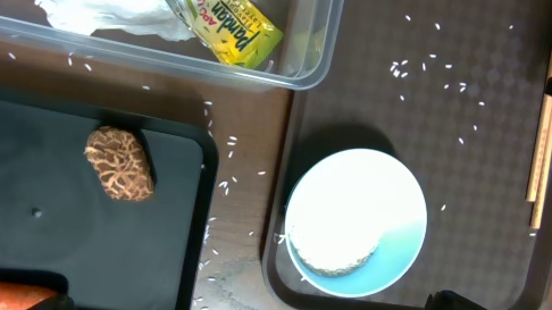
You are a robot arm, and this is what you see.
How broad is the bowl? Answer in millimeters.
116
